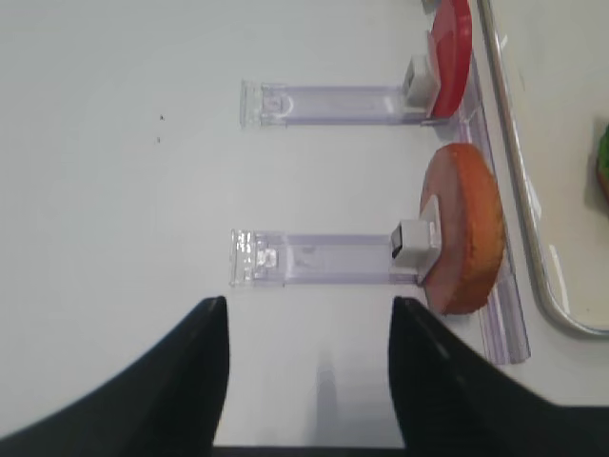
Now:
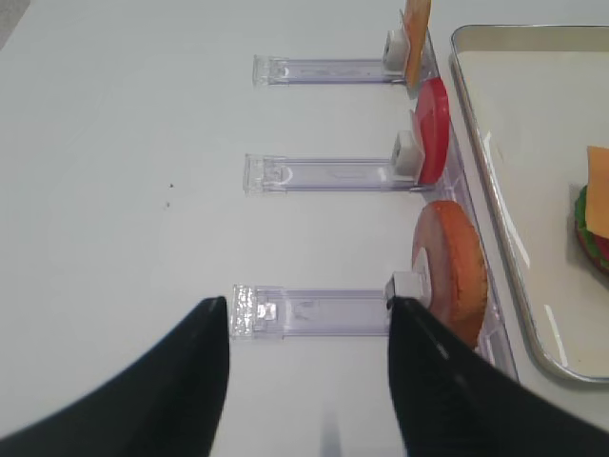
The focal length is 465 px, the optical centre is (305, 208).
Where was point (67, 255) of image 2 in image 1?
[53, 194]
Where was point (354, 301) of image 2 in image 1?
[357, 246]
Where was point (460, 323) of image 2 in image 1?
[471, 281]
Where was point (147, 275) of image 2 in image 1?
[140, 217]
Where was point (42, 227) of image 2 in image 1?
[24, 163]
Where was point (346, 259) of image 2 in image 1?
[350, 201]
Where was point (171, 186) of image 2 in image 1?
[160, 117]
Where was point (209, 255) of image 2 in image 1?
[205, 196]
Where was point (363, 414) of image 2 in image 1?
[365, 361]
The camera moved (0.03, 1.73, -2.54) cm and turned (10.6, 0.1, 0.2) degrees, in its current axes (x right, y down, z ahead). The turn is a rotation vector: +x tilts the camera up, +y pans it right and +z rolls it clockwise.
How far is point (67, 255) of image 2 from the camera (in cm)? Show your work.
Match in image 1: (53, 194)
Lens distortion: small
With the camera's turn undone = (53, 194) rotated by (-10.6, -0.1, -0.2) degrees = (49, 282)
Disparity in y = 282 − 255 = 27 px
Pixels from centre = 282 − 208 = 74 px
Depth = (focal length × move down − pixels from centre × move ahead) / disparity = (465 × 1.73 − 74 × (-2.54)) / 27 = (804.45 − (-187.96)) / 27 = 992.41 / 27 = 36.8 cm
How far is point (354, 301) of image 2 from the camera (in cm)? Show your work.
Match in image 1: (357, 246)
Lens distortion: small
With the camera's turn undone = (357, 246) rotated by (-10.6, -0.1, -0.2) degrees = (358, 335)
Disparity in y = 335 − 301 = 34 px
Pixels from centre = 335 − 208 = 127 px
Depth = (focal length × move down − pixels from centre × move ahead) / disparity = (465 × 1.73 − 127 × (-2.54)) / 34 = (804.45 − (-322.58)) / 34 = 1127.03 / 34 = 33.1 cm
